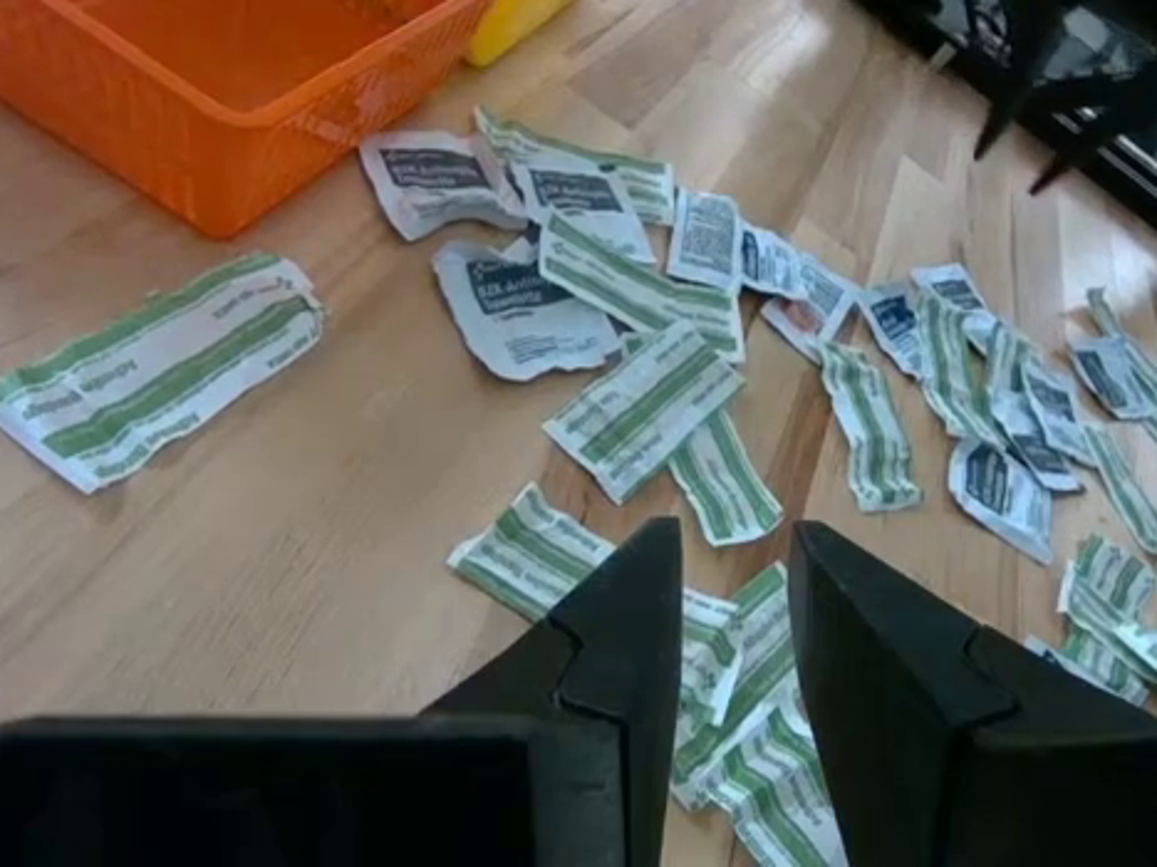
Taking its longest dimension, the green-striped adhesive bandage packet at (x=120, y=395) measures about 8.2 cm.
